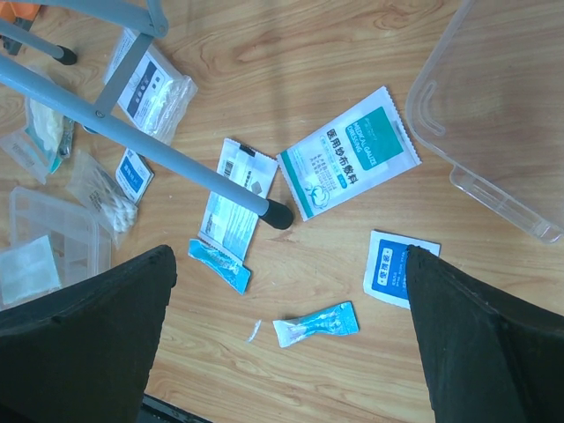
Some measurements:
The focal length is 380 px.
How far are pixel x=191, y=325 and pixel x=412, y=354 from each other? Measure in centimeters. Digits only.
23.0
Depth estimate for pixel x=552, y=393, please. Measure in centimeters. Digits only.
5.8
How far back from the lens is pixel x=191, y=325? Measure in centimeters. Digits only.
39.9
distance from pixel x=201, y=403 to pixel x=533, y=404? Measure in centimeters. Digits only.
40.1
